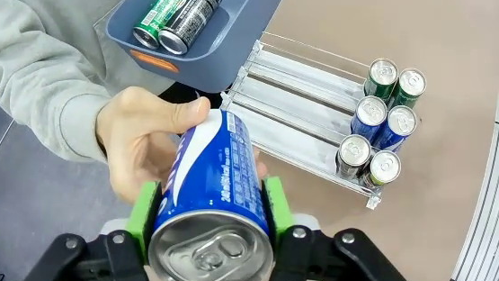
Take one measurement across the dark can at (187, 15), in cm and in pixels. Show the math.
True span ~ 4.8 cm
Edge pixels: (178, 9), (203, 27)
Span in pixels = sqrt((203 - 178)**2 + (27 - 9)**2) = 31 px
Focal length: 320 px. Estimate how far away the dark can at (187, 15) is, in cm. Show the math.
Depth = focal length * true span / span in pixels = 320 * 4.8 / 31 = 49.5 cm
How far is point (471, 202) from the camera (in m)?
0.468
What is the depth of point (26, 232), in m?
1.667
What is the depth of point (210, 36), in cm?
50.7
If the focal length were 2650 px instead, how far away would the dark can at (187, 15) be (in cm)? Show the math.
Depth = focal length * true span / span in pixels = 2650 * 4.8 / 31 = 410.3 cm
